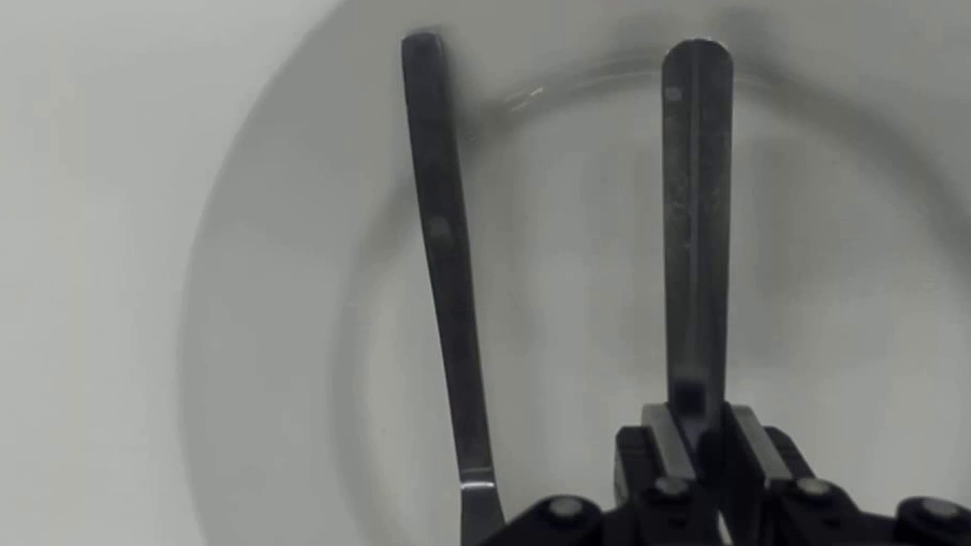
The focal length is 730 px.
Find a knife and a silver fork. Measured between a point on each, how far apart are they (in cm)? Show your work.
Knife: pixel (447, 260), depth ≈ 18.5 cm
Silver fork: pixel (697, 217), depth ≈ 16.3 cm
Gap in the image plane ≈ 5.9 cm
Depth gap = 18.5 - 16.3 = 2.2 cm
Total distance = √(gap in the image plane² + depth gap²) = √(5.9² + 2.2²) = 6.3 cm
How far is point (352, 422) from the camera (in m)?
0.21
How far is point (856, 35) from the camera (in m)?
0.17
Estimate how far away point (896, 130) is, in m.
0.17
